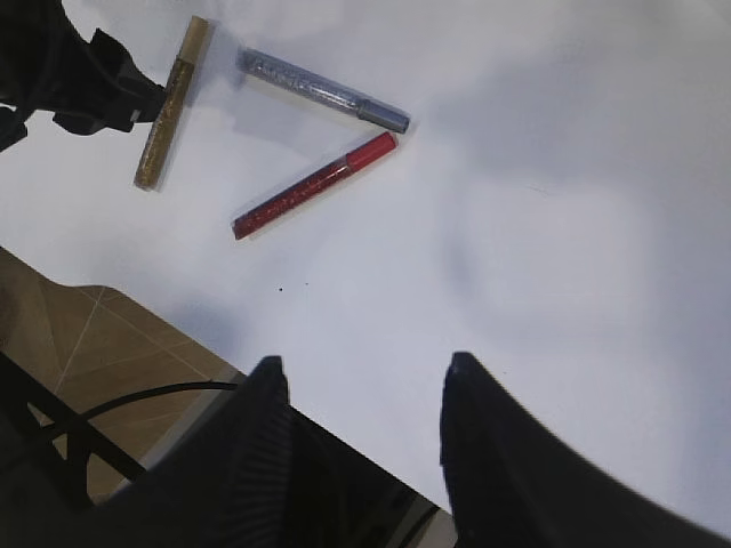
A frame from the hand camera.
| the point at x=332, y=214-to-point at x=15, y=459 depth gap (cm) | 6.2 |
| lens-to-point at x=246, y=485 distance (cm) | 8.1 |
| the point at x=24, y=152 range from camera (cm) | 46.0 |
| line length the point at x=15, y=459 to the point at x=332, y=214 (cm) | 32.7 |
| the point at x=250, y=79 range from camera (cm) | 40.4 |
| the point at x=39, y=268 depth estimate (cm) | 46.1 |
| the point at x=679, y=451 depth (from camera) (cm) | 33.4 |
